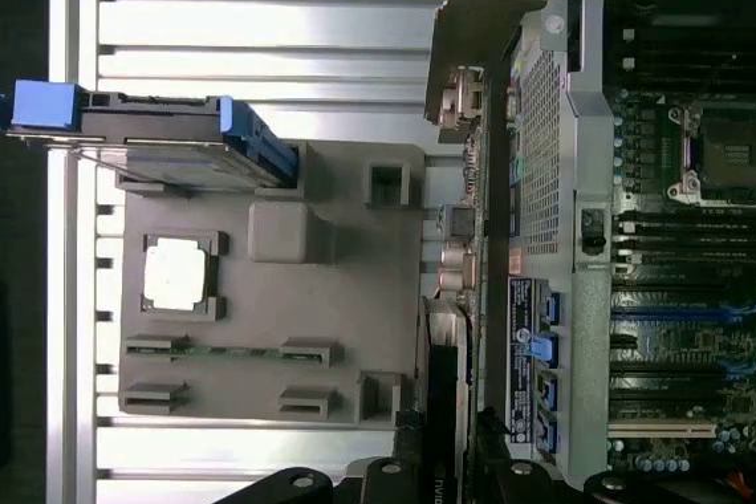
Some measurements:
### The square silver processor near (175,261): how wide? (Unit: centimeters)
Somewhere near 4.4 cm.

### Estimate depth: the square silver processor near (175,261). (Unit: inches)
About 14.5 in.

